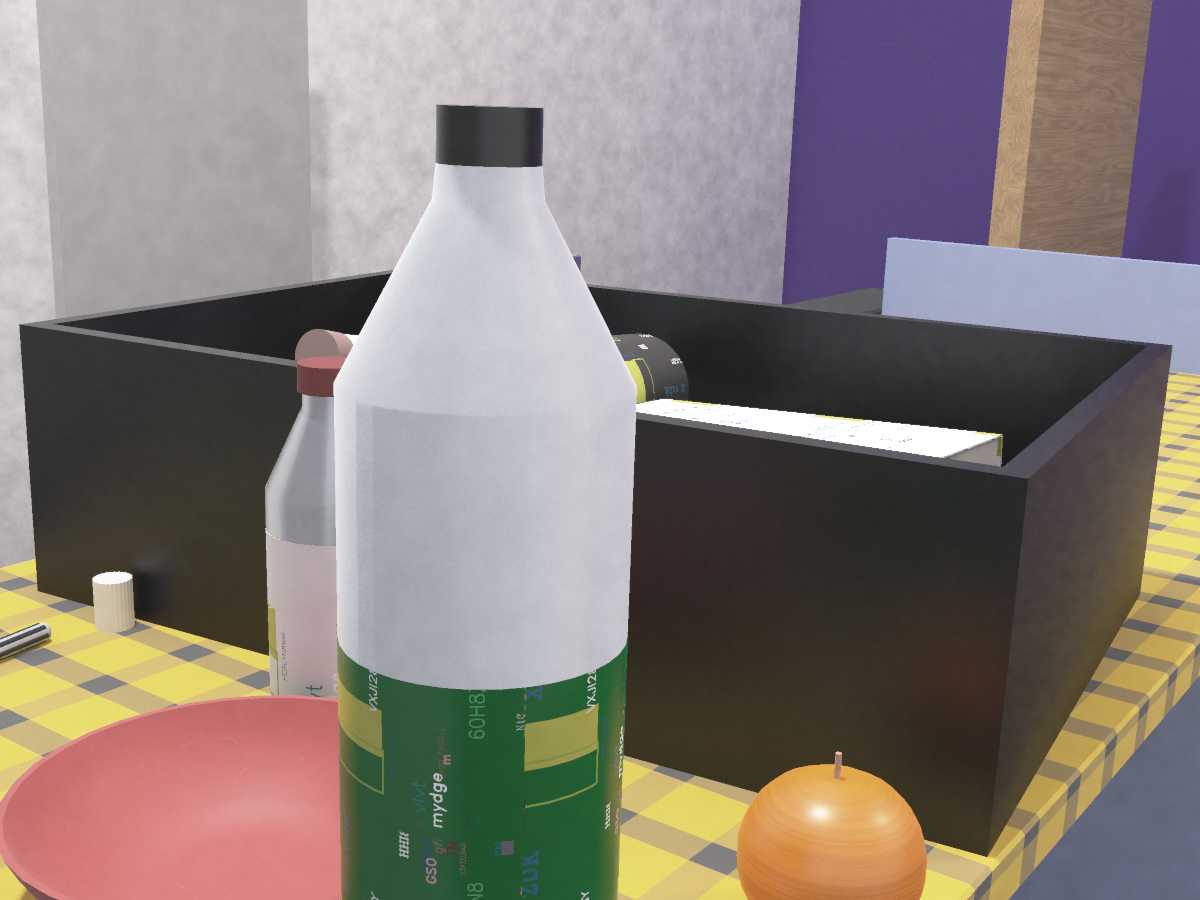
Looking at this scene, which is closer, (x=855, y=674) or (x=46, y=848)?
(x=46, y=848)

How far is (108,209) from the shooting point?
99.14 inches

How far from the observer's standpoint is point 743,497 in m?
0.64

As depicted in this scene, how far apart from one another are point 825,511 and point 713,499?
2.12 inches

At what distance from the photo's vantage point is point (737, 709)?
2.165ft

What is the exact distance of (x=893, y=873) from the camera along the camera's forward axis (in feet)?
1.69

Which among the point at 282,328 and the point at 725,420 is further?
the point at 282,328

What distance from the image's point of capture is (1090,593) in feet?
2.50

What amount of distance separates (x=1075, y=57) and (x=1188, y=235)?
56.31 inches

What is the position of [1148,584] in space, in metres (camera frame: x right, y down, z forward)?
(0.377, 0.093, 0.974)

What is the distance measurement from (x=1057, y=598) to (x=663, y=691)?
19.2 centimetres

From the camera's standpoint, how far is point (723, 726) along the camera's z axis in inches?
26.20

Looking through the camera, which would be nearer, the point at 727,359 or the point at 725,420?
the point at 725,420

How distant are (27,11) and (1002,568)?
2.88 m

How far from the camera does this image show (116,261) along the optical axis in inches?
100.37

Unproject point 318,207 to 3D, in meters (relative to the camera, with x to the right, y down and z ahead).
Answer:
(-0.701, -0.604, 3.525)

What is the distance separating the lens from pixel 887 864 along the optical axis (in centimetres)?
51.3
